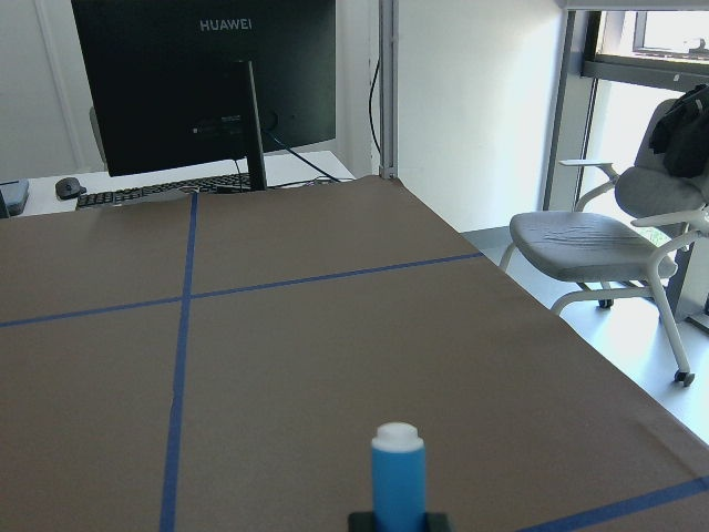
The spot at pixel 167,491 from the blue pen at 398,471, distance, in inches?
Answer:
Around 11.5 in.
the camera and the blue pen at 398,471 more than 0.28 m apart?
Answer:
No
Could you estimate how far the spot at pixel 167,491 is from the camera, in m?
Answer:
It's roughly 0.376 m from the lens.
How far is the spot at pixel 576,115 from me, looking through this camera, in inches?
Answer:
The camera is 105.5 in from the spot at pixel 576,115.
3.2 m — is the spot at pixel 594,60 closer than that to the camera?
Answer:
Yes
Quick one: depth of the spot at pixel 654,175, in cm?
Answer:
185.5 cm from the camera.
